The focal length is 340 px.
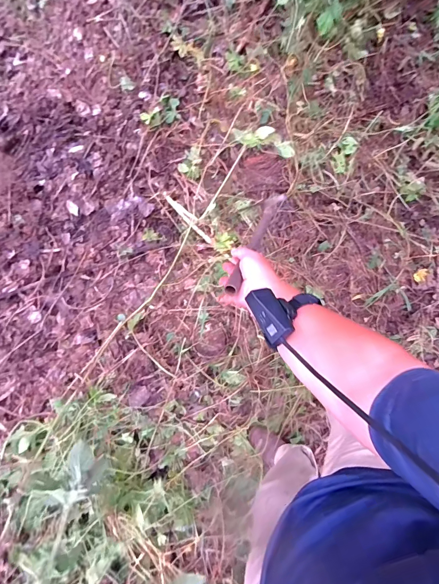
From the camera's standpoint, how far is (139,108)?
4.784ft

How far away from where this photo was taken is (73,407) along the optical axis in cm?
114.2

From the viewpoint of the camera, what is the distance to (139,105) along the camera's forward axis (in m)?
1.462

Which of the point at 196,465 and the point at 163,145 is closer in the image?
the point at 196,465

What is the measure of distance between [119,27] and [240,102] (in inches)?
27.48

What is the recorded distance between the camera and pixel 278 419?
44.22 inches

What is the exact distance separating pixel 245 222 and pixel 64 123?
0.936 metres

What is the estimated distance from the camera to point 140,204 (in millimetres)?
1368

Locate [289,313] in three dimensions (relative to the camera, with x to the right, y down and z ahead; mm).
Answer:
(84, 25, 407)

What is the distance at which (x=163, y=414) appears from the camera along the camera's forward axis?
1.201 metres

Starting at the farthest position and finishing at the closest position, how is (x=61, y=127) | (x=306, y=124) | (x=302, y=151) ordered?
(x=61, y=127), (x=306, y=124), (x=302, y=151)

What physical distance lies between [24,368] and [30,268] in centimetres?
38.5

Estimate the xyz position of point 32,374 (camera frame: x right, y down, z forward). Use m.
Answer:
(-0.680, 0.298, 1.256)

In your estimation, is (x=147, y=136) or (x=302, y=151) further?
(x=147, y=136)

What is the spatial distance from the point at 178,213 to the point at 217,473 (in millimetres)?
938

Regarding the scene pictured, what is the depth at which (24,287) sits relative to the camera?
1320mm

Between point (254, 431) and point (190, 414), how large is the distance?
0.745ft

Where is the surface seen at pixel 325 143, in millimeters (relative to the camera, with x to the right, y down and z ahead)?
(413, -583, 1293)

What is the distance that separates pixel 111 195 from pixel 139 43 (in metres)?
0.722

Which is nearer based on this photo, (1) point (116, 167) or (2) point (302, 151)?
(2) point (302, 151)

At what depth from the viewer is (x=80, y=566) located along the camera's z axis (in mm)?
1069

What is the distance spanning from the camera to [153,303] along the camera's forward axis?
1.298 metres

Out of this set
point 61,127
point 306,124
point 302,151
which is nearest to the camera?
point 302,151
